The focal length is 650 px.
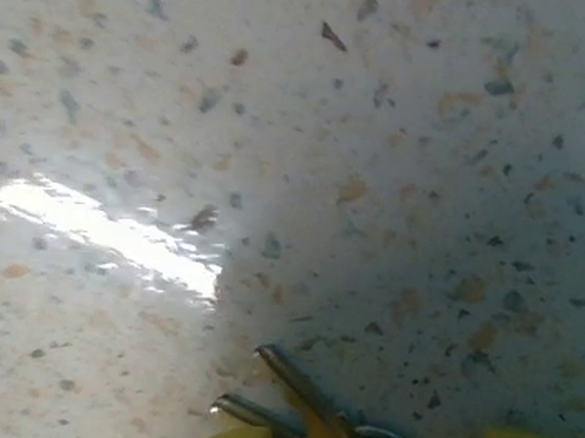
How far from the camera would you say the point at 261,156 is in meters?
0.086

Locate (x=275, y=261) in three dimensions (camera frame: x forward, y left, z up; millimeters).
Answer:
(89, 2, -6)

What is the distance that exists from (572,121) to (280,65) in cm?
3.6

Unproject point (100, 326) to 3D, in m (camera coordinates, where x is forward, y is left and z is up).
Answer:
(0.100, 0.028, -0.016)

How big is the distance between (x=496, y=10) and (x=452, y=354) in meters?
0.045

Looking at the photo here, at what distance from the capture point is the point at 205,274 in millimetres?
93

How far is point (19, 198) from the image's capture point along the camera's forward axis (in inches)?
3.80

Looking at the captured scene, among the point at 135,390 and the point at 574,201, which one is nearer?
the point at 574,201

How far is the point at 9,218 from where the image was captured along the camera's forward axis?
98 mm

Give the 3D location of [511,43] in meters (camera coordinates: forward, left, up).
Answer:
(0.074, -0.026, 0.021)

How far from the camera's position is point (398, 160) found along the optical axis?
81mm

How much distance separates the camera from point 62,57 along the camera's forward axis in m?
0.089

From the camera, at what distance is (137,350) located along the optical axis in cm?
9.9

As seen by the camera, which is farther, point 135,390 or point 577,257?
point 135,390

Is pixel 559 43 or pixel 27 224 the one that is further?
pixel 27 224

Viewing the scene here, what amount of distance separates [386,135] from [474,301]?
25 millimetres

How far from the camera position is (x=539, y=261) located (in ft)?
0.263

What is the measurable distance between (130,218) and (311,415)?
0.124 ft

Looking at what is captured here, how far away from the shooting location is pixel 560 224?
78mm

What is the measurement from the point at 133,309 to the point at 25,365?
0.022 m
